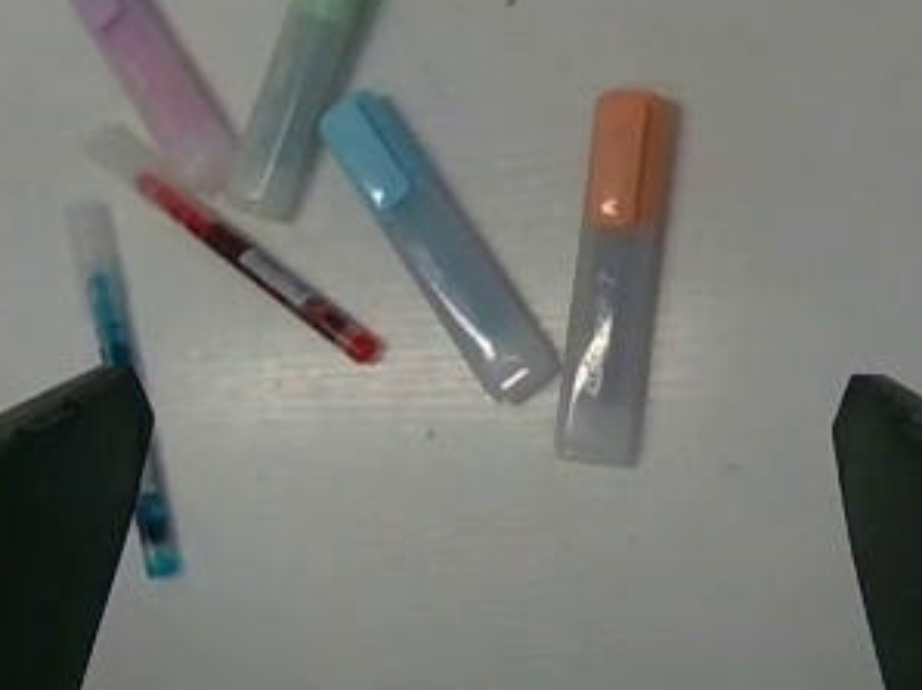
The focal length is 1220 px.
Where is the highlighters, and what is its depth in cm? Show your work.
Location: (450, 258)
Edges: (344, 96), (537, 395)
Apparent size = √((537 - 344)² + (395 - 96)²) = 356 px
Physical size ≈ 11.9 cm
Distance = focal length · physical size / apparent size = 1220 · 11.9 / 356 = 40.8 cm
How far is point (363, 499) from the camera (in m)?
0.404
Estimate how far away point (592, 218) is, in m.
0.379
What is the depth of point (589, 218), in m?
0.381
